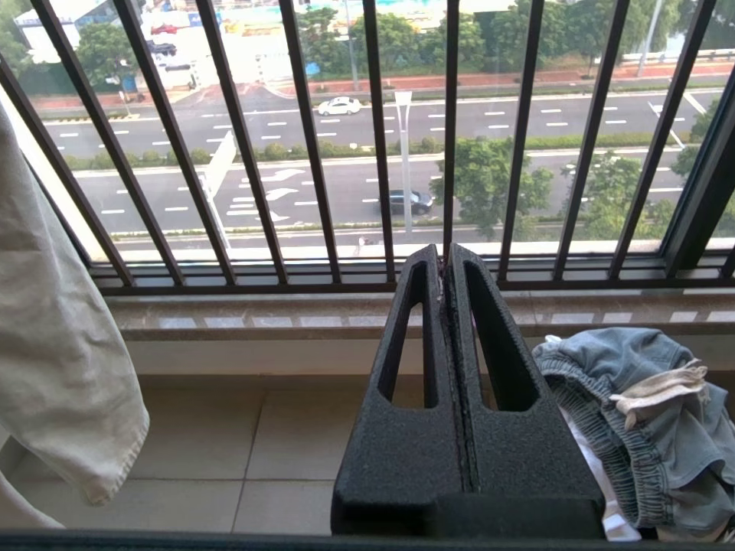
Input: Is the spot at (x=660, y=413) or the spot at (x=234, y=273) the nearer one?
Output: The spot at (x=660, y=413).
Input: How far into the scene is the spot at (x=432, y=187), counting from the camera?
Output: 117.7 centimetres.
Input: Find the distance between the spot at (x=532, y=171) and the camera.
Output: 112.9 centimetres.
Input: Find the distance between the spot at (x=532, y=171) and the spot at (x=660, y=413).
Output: 60.4 centimetres.
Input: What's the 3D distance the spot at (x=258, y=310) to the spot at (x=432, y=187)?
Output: 56.6 centimetres.
